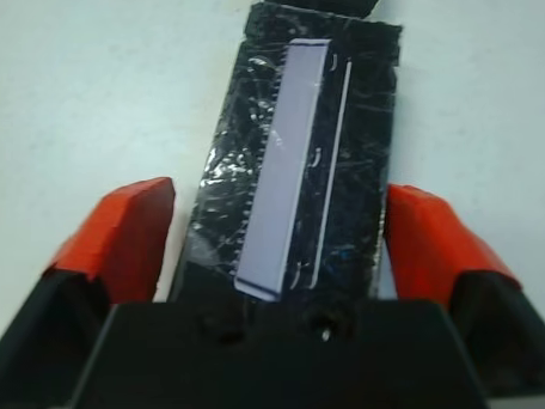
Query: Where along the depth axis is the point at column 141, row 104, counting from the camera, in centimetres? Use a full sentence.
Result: The depth of the point at column 141, row 104 is 14.2cm.
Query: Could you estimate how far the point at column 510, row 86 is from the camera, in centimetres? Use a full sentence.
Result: The point at column 510, row 86 has a depth from the camera of 15.4cm.
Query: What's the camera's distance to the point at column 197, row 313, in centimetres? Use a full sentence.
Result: The camera sees the point at column 197, row 313 at a depth of 5.6cm.
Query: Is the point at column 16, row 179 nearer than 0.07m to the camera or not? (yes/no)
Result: no
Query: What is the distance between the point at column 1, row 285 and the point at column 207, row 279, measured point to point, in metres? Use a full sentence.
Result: The actual distance between the point at column 1, row 285 and the point at column 207, row 279 is close to 0.070m.
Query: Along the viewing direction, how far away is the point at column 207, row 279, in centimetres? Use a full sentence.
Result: The estimated depth of the point at column 207, row 279 from the camera is 10.0cm.
